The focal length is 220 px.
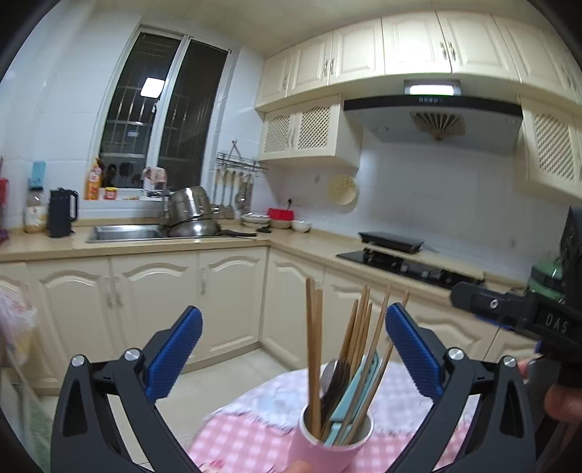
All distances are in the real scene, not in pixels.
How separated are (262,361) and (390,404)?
118.3 cm

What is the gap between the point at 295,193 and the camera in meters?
1.904

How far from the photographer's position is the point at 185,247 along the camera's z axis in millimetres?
927

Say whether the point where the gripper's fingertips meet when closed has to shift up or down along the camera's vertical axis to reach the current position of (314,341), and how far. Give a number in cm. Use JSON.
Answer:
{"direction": "down", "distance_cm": 6.6}

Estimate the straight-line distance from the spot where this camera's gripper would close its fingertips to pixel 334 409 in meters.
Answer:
0.174

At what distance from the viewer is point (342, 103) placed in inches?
46.58

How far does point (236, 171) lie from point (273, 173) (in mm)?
372

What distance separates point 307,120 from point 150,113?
1115mm

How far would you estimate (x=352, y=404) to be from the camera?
195 millimetres

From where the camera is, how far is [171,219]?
1.133 metres

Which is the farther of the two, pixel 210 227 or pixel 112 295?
pixel 210 227

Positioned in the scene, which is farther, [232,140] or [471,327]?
[232,140]

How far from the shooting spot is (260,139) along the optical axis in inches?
67.77

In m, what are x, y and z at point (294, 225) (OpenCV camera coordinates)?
(0.007, -0.144, 1.771)

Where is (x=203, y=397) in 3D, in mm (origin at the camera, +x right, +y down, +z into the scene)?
(-472, 807, 906)

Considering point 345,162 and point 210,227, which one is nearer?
point 210,227

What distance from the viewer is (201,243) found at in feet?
3.220

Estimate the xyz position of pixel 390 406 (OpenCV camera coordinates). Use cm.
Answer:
(17.1, 28.5, 28.8)

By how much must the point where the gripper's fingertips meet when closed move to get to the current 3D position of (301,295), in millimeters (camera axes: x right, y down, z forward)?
(41, 234, 1010)

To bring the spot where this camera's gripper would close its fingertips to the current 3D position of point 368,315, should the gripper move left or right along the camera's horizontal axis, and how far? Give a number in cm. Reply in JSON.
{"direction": "right", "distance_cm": 8.7}

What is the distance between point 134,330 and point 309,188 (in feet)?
5.184

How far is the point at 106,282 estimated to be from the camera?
0.673 meters

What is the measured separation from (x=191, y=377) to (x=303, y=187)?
1.622m

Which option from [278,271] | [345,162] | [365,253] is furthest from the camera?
[345,162]

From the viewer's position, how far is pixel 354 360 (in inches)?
8.79

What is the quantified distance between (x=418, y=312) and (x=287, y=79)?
5.429 feet

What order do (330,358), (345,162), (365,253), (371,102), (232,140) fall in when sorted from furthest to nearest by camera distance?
1. (232,140)
2. (345,162)
3. (365,253)
4. (330,358)
5. (371,102)
